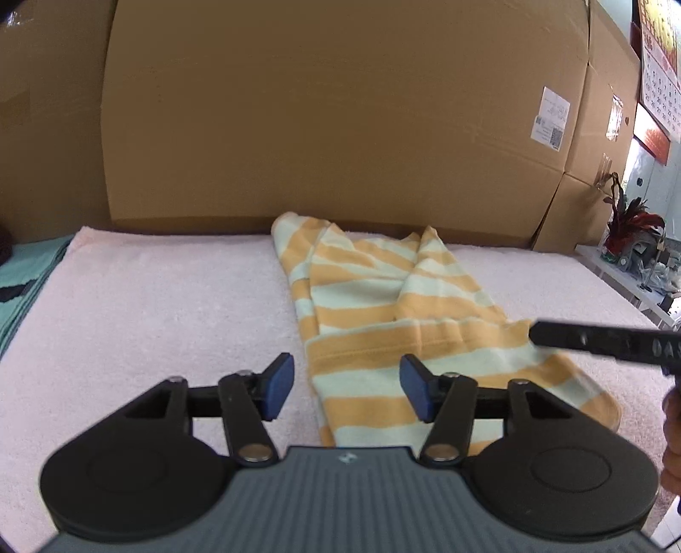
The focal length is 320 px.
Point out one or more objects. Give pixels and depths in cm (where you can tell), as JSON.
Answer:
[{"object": "striped garment", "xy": [383, 332], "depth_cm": 21.1}, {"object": "calendar", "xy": [660, 64]}, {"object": "plant", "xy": [630, 213]}, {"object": "cardboard boxes", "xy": [319, 119], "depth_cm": 30.7}]

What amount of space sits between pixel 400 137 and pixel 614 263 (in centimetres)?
55.8

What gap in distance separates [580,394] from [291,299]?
0.24 metres

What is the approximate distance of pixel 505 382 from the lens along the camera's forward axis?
193mm

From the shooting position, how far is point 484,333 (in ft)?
0.75

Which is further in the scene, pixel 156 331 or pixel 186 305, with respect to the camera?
pixel 186 305

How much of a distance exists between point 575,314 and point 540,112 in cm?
29.1

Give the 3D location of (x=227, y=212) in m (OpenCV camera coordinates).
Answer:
(-0.143, -0.081, 0.342)

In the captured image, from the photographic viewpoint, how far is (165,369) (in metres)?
0.18

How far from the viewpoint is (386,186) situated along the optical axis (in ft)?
1.24

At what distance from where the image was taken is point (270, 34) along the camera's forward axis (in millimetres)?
237

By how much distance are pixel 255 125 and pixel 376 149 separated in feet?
0.46

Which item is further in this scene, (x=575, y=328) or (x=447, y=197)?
(x=447, y=197)

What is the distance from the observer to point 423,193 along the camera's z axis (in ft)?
1.30

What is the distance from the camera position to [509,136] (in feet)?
1.21

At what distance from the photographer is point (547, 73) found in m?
0.32

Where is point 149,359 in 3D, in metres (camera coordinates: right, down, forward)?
(-0.137, 0.052, 0.179)
